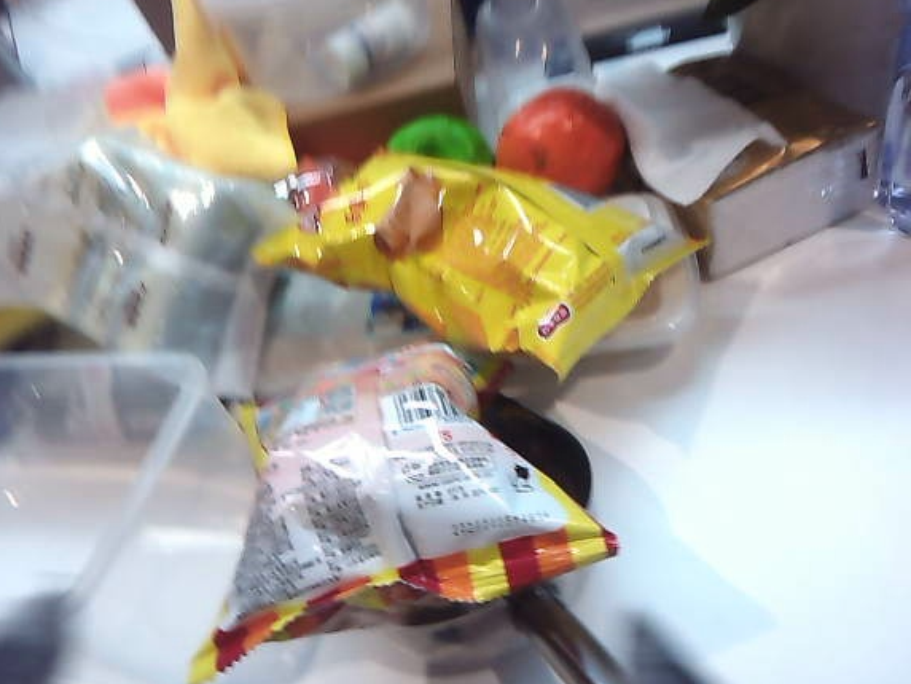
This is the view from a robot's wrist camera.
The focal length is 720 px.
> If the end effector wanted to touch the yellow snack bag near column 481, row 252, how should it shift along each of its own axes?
Right: 3.7 cm, down: 6.4 cm, forward: 24.5 cm.
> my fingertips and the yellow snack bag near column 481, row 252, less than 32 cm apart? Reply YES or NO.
YES.
